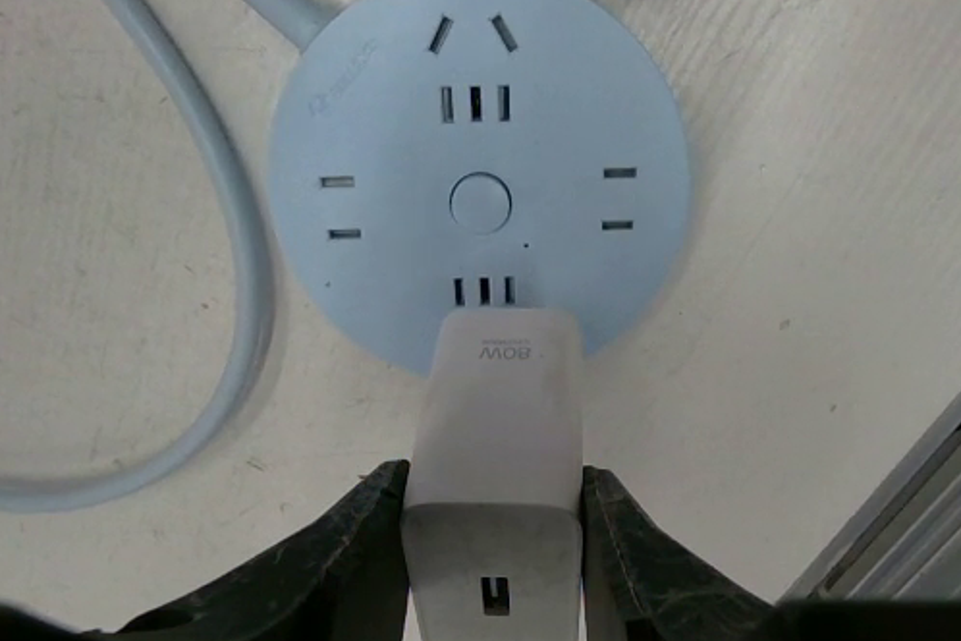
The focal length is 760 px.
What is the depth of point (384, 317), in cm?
19.4
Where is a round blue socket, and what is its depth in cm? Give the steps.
Position in the image: (477, 139)
Opposite edges: (268, 189), (684, 140)
Size in pixels = sqrt((684 - 268)^2 + (189 - 140)^2) = 419 px
Actual size ≈ 9.7 cm
Distance from the camera = focal length * actual size / size in pixels = 760 * 9.7 / 419 = 17.6 cm
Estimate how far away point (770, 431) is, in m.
0.253
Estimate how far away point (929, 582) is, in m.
0.299
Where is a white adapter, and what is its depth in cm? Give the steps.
Position in the image: (491, 502)
Opposite edges: (408, 489), (579, 489)
Size in pixels = 579 - 408 = 171 px
Actual size ≈ 2.9 cm
Distance from the camera = focal length * actual size / size in pixels = 760 * 2.9 / 171 = 12.9 cm
